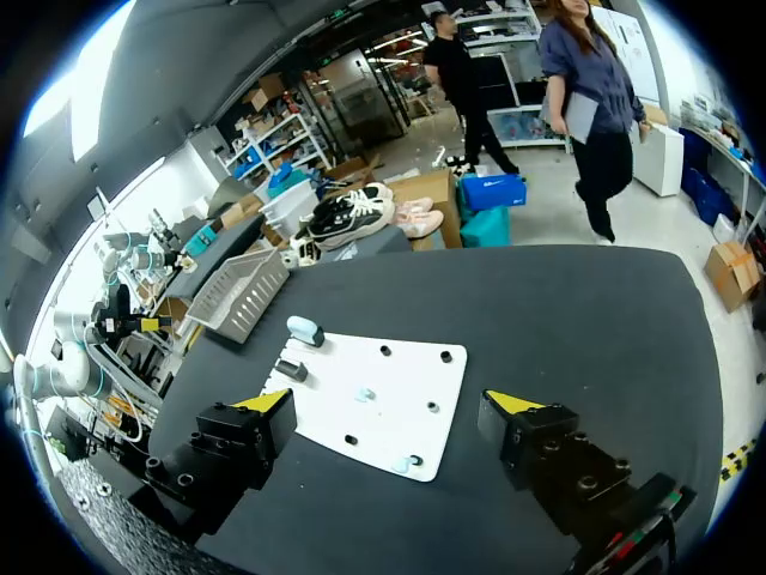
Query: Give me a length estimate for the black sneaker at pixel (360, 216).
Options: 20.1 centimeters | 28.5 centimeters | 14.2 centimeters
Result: 28.5 centimeters
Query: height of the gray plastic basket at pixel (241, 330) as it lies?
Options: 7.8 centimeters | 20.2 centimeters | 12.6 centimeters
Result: 7.8 centimeters
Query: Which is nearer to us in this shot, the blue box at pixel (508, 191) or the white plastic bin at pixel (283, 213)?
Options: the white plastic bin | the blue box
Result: the blue box
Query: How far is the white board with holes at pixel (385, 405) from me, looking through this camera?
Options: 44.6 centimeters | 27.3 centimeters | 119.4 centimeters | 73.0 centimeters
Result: 27.3 centimeters
